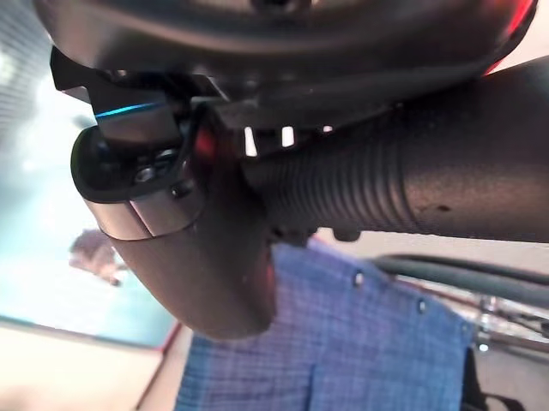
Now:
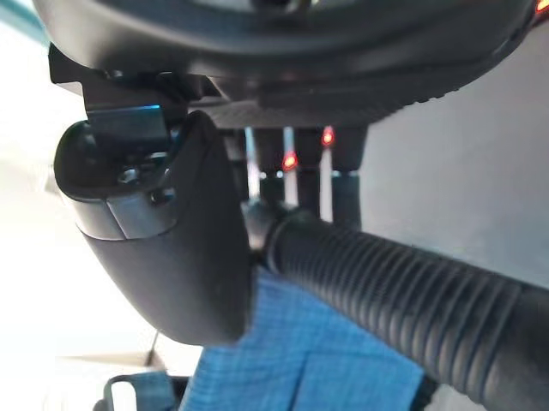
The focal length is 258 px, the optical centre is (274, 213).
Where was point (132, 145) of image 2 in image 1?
on the gripper
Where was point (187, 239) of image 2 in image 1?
on the gripper
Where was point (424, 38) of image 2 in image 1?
on the gripper
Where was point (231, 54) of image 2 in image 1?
on the gripper
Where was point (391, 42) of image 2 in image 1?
on the gripper
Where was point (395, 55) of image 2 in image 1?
on the gripper
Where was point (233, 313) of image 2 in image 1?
on the gripper
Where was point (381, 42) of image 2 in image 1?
on the gripper
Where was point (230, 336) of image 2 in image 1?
on the gripper
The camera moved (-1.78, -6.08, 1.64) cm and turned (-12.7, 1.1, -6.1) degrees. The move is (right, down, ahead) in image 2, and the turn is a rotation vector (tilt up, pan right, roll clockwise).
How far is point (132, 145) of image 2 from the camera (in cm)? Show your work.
Same point in image 1: it moves with the camera, so can't triangulate
Depth ≈ 4.5 cm
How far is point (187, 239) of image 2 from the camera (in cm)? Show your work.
Same point in image 1: it moves with the camera, so can't triangulate
Depth ≈ 5.1 cm
